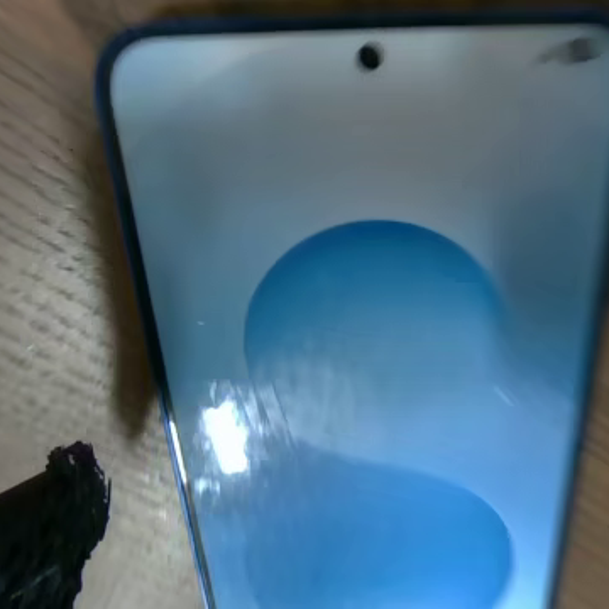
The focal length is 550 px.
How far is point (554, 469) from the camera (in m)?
0.106
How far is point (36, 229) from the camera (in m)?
0.089
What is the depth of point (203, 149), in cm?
7.9
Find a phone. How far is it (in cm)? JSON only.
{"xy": [369, 163], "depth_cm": 8.1}
